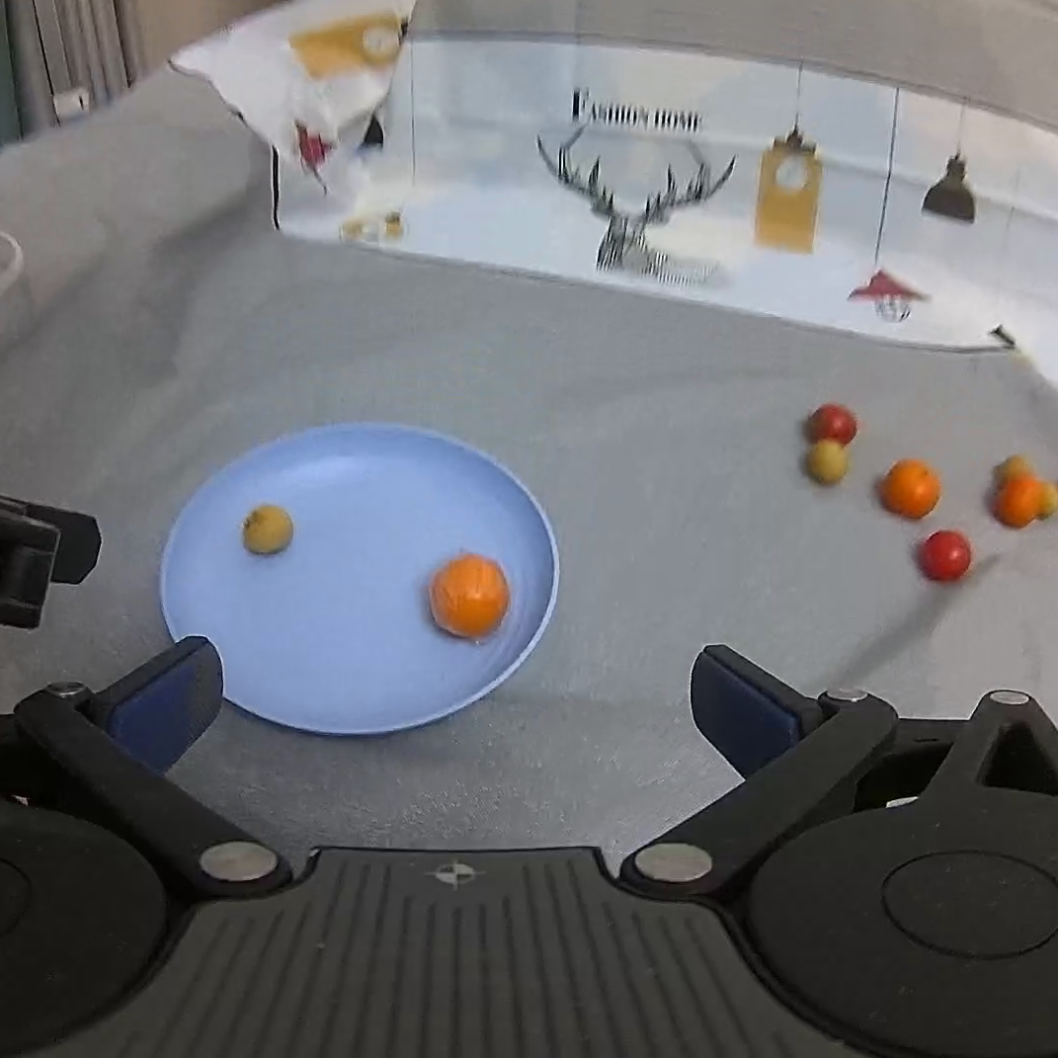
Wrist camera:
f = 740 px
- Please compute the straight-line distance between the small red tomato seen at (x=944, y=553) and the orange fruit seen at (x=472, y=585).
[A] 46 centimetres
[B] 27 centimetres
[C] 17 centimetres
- [B]
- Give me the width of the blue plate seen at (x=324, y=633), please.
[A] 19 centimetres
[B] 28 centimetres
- [A]
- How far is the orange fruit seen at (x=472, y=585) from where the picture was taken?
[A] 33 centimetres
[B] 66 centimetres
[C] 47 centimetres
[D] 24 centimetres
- [A]
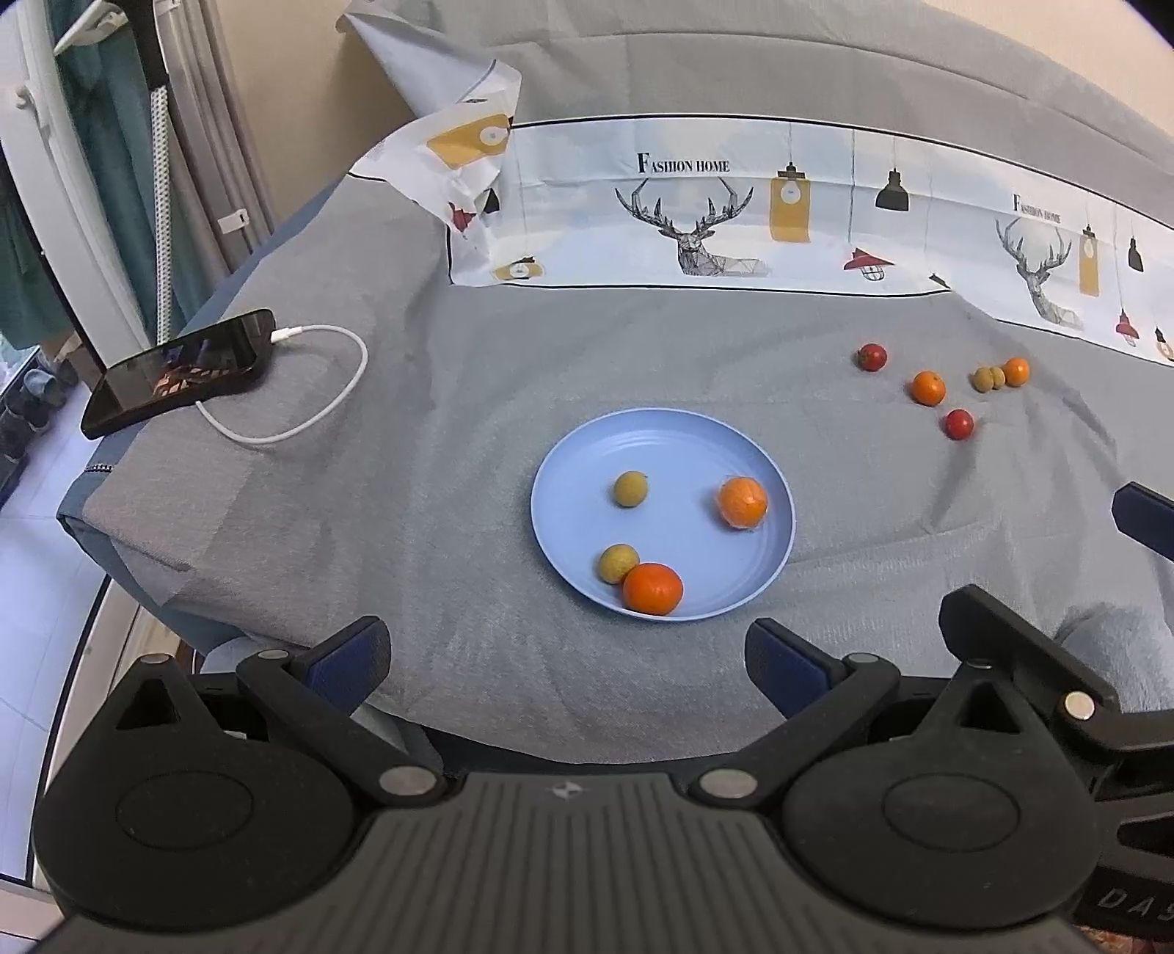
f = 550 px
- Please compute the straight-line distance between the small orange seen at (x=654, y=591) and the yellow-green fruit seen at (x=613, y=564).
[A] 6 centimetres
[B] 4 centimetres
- [B]
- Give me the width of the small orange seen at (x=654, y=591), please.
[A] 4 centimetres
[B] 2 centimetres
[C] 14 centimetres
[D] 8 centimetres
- [A]
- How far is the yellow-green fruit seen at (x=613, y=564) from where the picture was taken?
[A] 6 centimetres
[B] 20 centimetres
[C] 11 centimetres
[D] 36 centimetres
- [D]
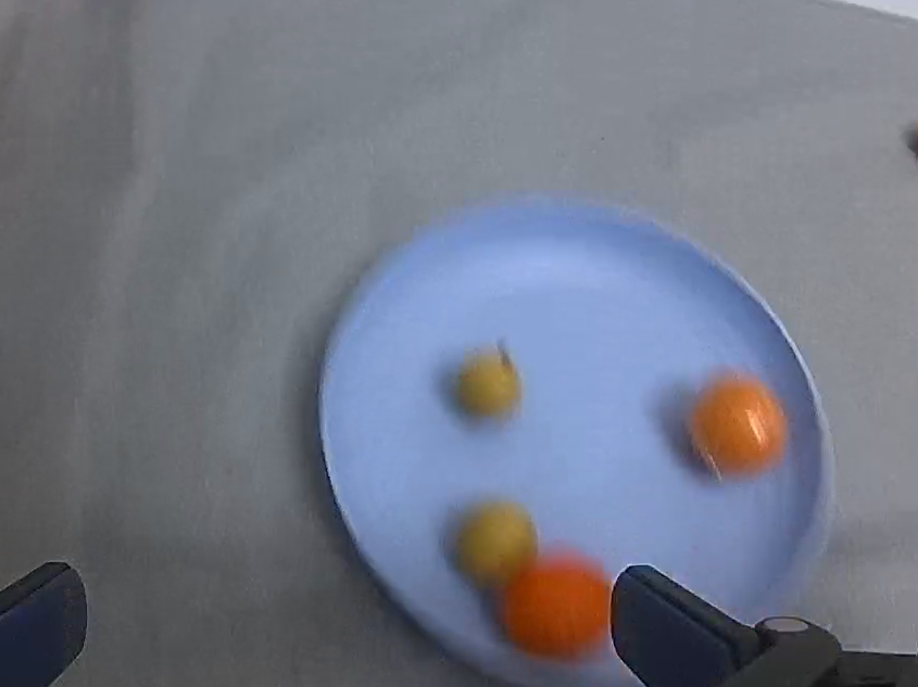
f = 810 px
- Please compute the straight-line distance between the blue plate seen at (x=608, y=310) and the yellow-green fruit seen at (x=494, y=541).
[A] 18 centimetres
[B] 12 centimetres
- [B]
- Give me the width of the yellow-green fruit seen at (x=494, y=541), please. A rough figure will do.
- 3 centimetres.
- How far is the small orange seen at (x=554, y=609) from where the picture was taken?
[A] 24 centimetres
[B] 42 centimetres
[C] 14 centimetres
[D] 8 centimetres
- [A]
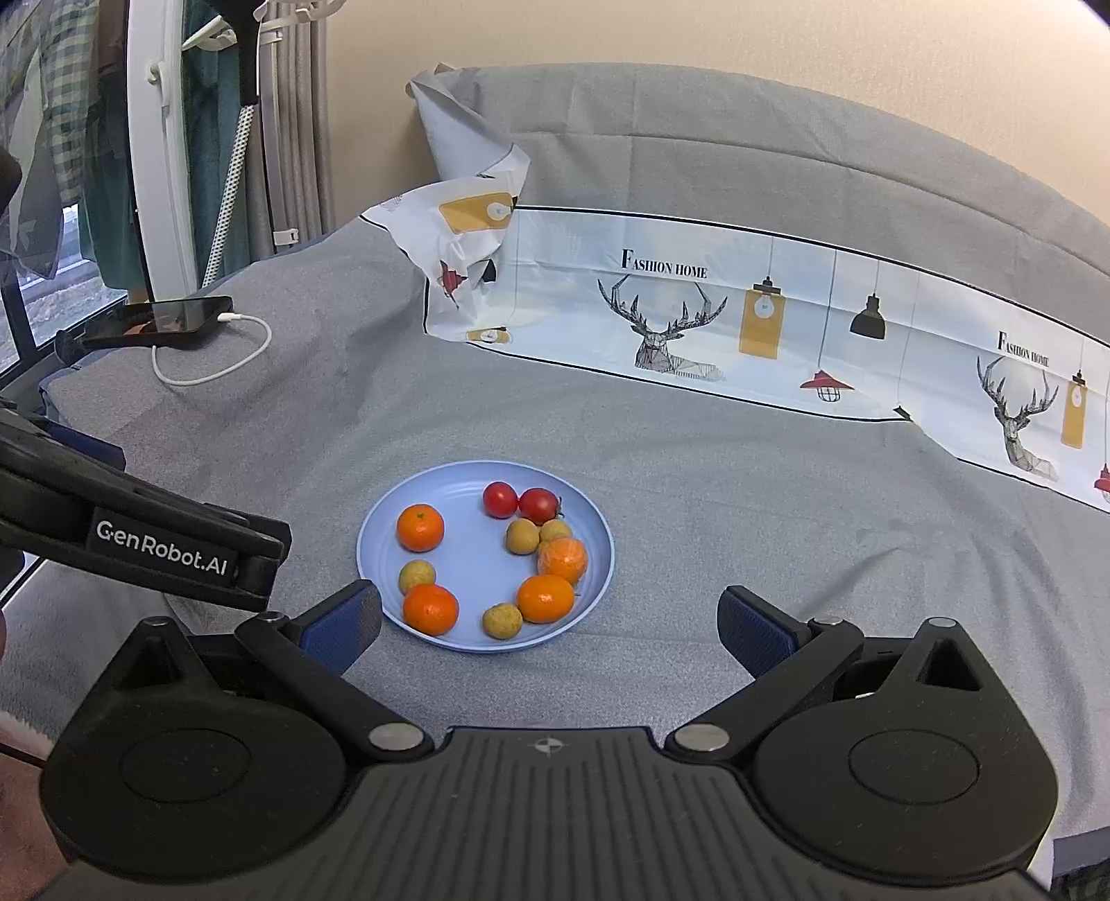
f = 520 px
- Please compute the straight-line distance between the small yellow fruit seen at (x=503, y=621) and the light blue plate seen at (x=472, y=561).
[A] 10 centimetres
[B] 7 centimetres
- [B]
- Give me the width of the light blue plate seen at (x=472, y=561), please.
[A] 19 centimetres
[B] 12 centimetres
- [A]
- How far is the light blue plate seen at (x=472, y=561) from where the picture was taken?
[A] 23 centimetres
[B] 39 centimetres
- [B]
